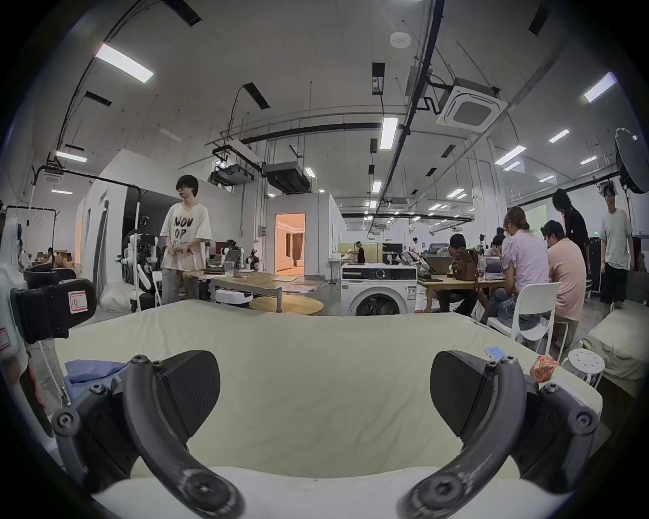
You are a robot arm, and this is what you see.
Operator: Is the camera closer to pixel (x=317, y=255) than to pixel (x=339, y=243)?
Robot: yep
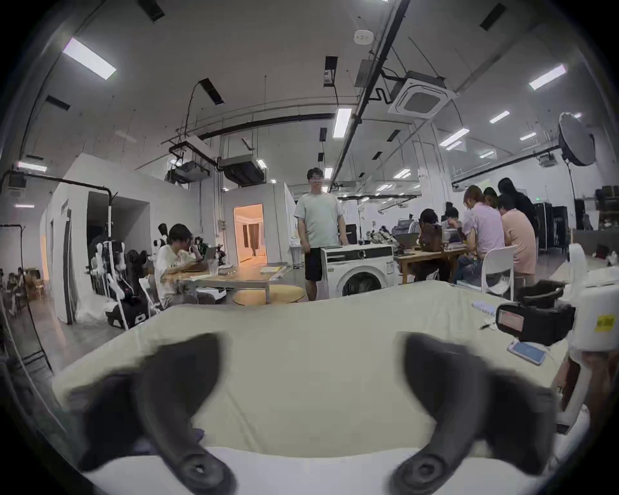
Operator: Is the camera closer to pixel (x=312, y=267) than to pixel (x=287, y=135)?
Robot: yep
